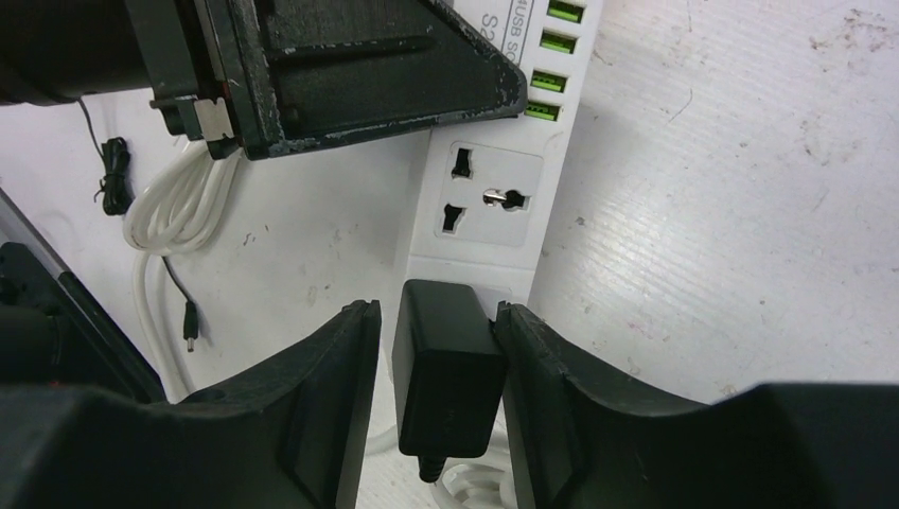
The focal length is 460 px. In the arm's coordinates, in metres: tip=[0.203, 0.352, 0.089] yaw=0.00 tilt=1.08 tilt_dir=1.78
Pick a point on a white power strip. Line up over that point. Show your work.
White power strip: pixel (485, 175)
Spot straight below the gripper: (436, 310)
Gap right in the image ≈ 0.015 m
Gap up in the image ≈ 0.045 m
Image right, in the arm's axes = (cos(yaw), sin(yaw)) = (cos(0.00), sin(0.00)) = (1.000, 0.000)
Image up, in the arm's axes = (-sin(yaw), cos(yaw)) = (0.000, 1.000)
Move = gap right × image right + gap up × image up = 0.015 × (1.000, 0.000) + 0.045 × (0.000, 1.000) = (0.015, 0.045) m
Target = tip + move = (0.203, 0.352) + (0.015, 0.045) = (0.218, 0.397) m
Distance to move = √(0.015² + 0.045²) = 0.047 m
Lined up to begin with (within 0.02 m)? 0.047 ≥ 0.02, so no
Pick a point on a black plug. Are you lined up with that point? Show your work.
Black plug: pixel (451, 366)
Spot straight below the gripper: (436, 310)
Gap right in the image ≈ 0.012 m
Gap up in the image ≈ -0.016 m
Image right, in the arm's axes = (cos(yaw), sin(yaw)) = (cos(0.00), sin(0.00)) = (1.000, 0.000)
Image up, in the arm's axes = (-sin(yaw), cos(yaw)) = (0.000, 1.000)
Move = gap right × image right + gap up × image up = 0.012 × (1.000, 0.000) + (-0.016) × (0.000, 1.000) = (0.012, -0.016) m
Target = tip + move = (0.203, 0.352) + (0.012, -0.016) = (0.215, 0.336) m
Distance to move = √(0.012² + (-0.016)²) = 0.02000 m
Lined up (within 0.02 m)? 0.02000 ≥ 0.02, so no
